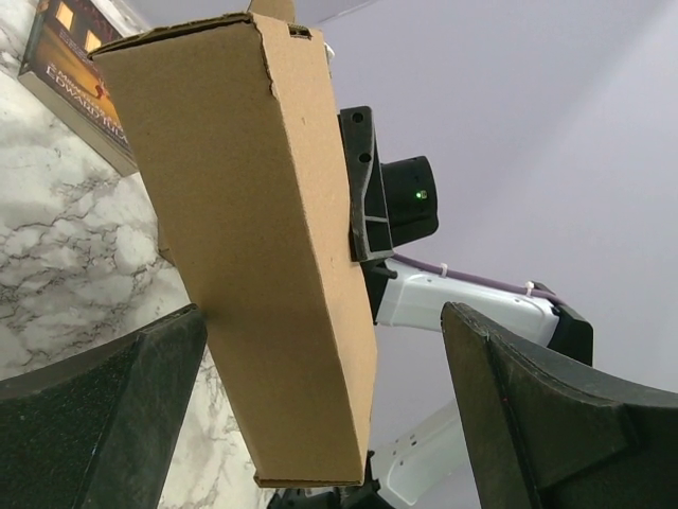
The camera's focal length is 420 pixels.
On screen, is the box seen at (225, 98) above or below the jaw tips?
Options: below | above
above
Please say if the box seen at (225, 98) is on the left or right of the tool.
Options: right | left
left
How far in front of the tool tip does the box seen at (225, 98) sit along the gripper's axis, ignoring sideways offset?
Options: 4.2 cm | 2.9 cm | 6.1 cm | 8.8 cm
2.9 cm
